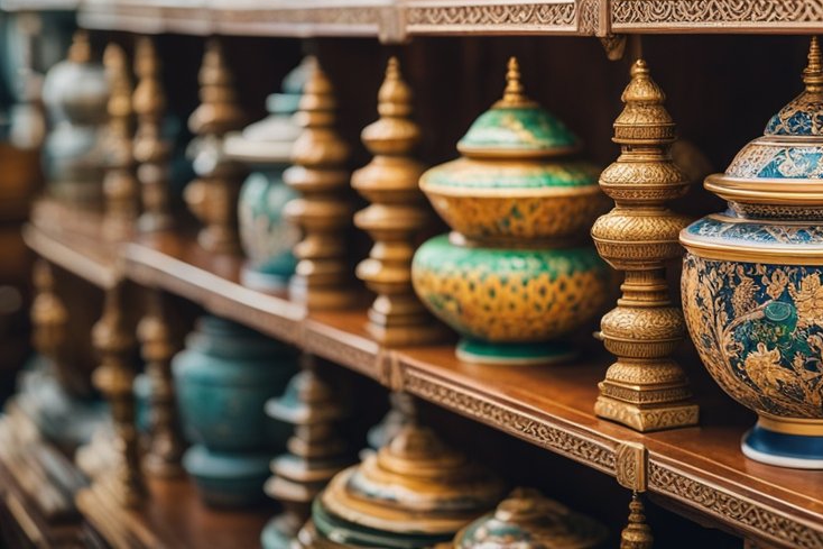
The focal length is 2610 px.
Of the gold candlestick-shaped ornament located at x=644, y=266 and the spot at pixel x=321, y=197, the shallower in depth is the gold candlestick-shaped ornament located at x=644, y=266.
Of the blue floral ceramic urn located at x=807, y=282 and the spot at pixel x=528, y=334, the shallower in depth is the blue floral ceramic urn located at x=807, y=282.
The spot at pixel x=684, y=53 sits 1.76 metres from the camera.
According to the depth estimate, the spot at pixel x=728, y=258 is 1.53 metres from the camera.
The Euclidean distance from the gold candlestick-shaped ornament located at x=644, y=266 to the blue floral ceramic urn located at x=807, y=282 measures 0.19 metres.
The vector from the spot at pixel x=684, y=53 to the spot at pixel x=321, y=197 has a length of 0.53 metres.
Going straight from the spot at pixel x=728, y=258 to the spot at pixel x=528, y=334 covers 0.37 metres.
